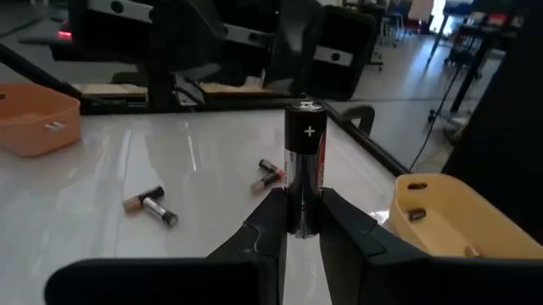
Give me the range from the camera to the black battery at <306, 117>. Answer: 0.086 meters, roughly.
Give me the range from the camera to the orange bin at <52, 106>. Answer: 0.463 meters, roughly.
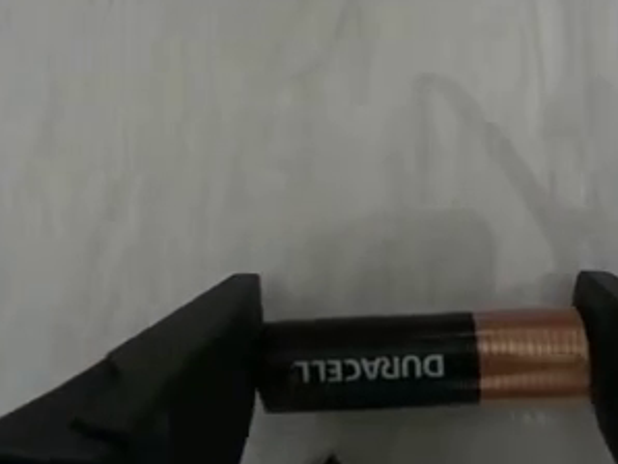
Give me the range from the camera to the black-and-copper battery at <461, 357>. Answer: 0.095 meters, roughly.
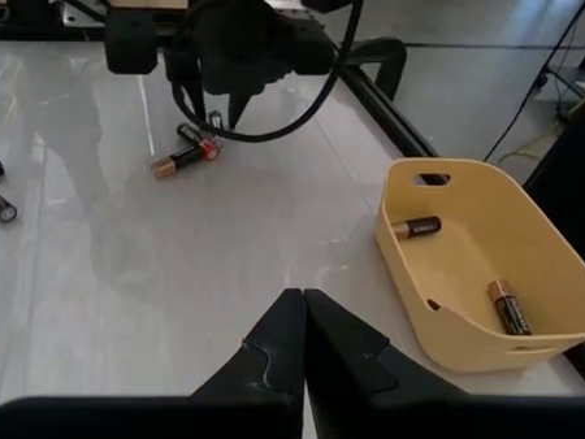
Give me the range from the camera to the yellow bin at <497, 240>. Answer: 0.322 meters, roughly.
